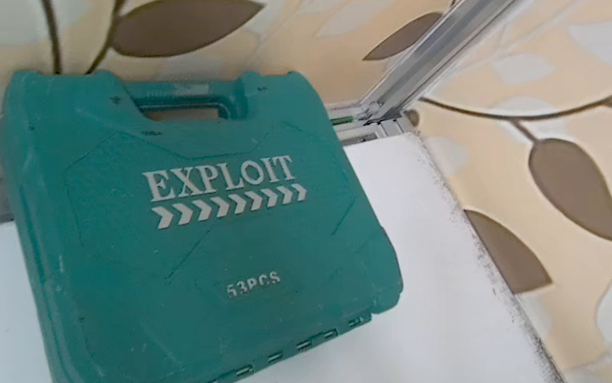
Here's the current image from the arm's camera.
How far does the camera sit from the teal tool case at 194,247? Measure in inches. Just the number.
11.5
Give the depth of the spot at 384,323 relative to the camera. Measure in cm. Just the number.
42.6
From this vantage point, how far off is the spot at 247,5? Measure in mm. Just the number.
345
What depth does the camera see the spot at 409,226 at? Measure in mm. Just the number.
503
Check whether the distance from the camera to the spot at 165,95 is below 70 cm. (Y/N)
Y
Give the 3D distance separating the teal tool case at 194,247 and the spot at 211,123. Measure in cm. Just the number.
8.9
